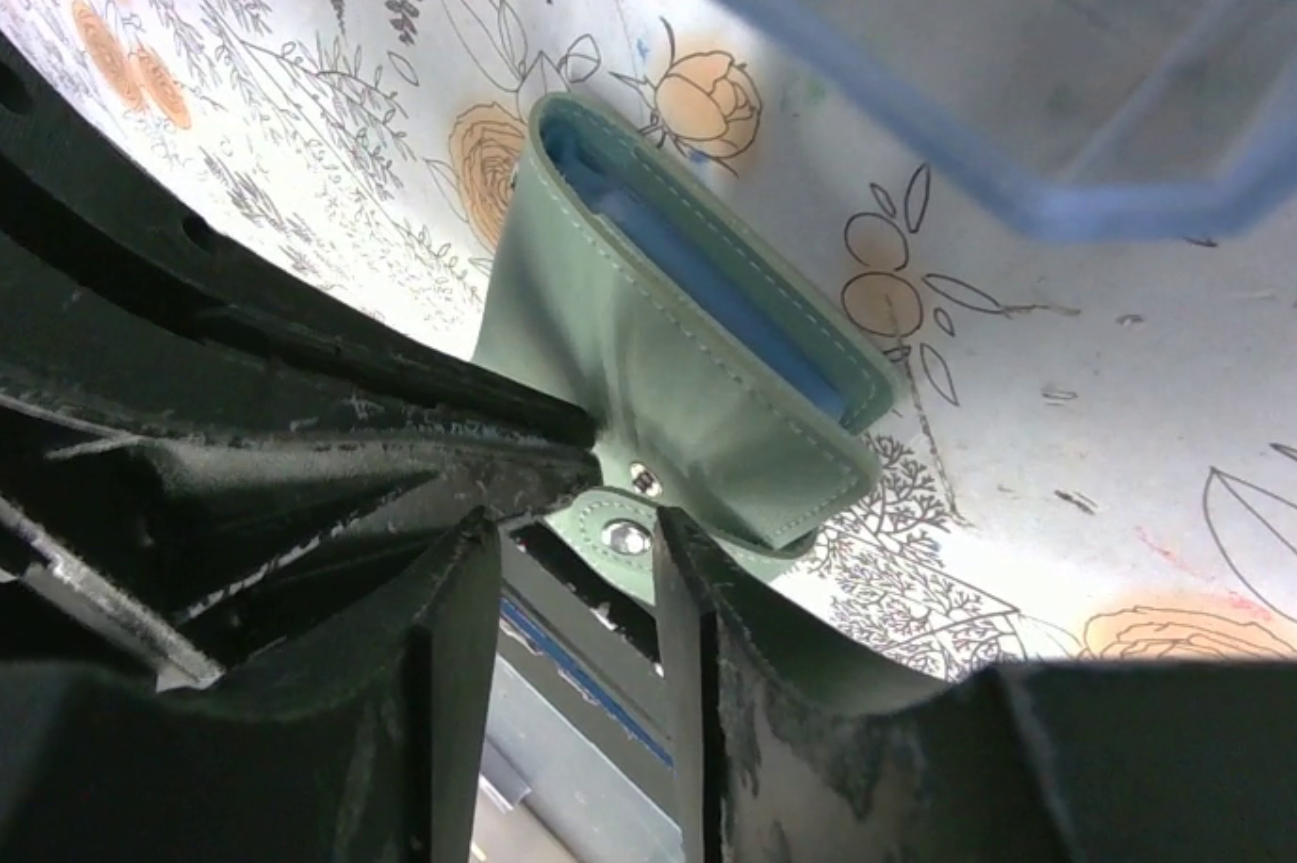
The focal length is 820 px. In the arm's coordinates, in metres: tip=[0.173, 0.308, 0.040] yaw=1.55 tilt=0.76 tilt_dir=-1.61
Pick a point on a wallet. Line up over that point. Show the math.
Wallet: at (658, 321)
Spot straight below the gripper: (698, 412)
Offset right in the picture ~ 0.002 m
Offset up in the picture ~ 0.038 m
Picture right, in the arm's axes = (cos(yaw), sin(yaw)) = (cos(1.55), sin(1.55)) = (0.021, 1.000)
Picture up, in the arm's axes = (-sin(yaw), cos(yaw)) = (-1.000, 0.021)
Move = offset right * picture right + offset up * picture up = 0.002 * (0.021, 1.000) + 0.038 * (-1.000, 0.021) = (-0.038, 0.003) m
Target = tip + move = (0.173, 0.308) + (-0.038, 0.003) = (0.135, 0.311) m
Length of the move = sqrt((-0.038)**2 + 0.003**2) = 0.038 m
Lined up before the move (within 0.02 m)? 0.038 >= 0.02, so no
